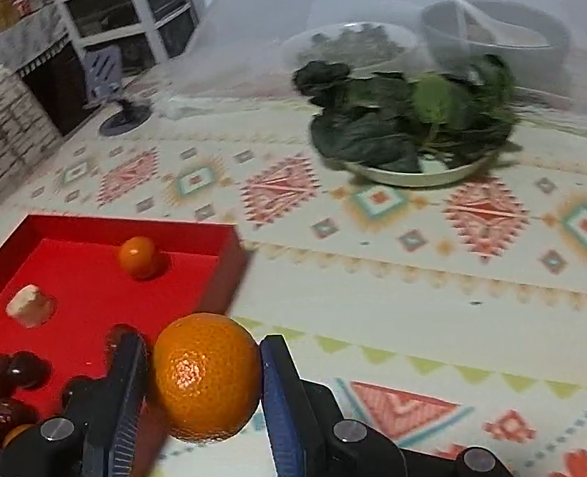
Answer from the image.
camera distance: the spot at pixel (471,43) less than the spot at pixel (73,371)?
nope

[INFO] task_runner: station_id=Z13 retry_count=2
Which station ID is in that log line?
The station ID is Z13.

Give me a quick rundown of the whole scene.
A table with a patterned cloth has a red box at the left holding several small items, some dark and round. A plate of dark leafy greens sits toward the back, with clear containers behind it. In the foreground, the gripper's dark fingers are around a round orange fruit.

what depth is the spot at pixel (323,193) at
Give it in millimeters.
374 millimeters

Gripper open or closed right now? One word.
Closed

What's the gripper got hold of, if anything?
A round orange fruit

